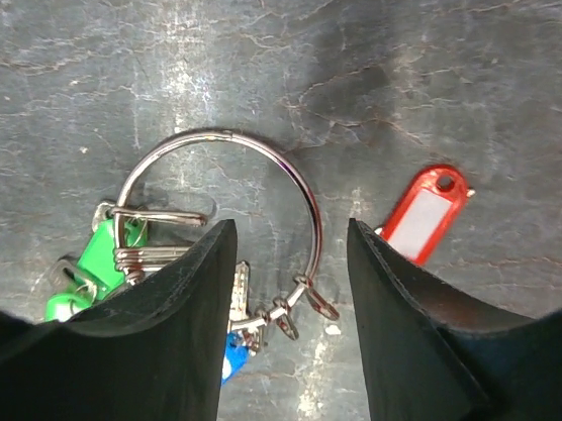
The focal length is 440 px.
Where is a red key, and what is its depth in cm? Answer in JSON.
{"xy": [437, 194], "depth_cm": 16.9}
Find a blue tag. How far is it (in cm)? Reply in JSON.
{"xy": [241, 352], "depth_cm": 20.8}
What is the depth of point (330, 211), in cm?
17.9
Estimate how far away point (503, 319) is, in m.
0.068
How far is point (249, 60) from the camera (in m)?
0.156
